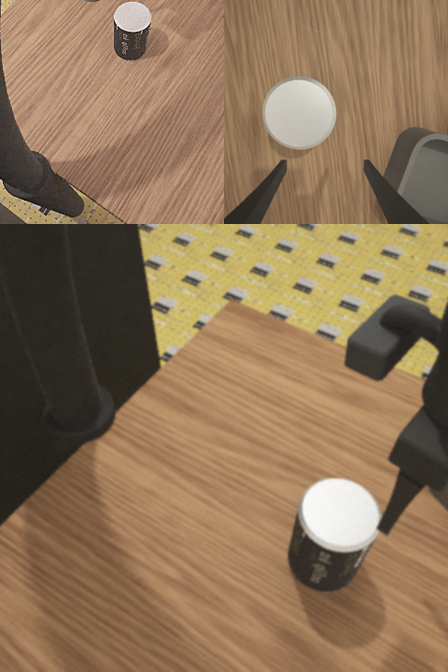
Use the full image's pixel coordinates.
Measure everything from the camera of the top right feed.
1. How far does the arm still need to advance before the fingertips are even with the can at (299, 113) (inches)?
1.1 in
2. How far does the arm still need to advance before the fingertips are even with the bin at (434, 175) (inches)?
5.5 in
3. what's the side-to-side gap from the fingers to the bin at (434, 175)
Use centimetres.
18.5 cm to the right
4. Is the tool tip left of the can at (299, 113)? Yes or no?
no
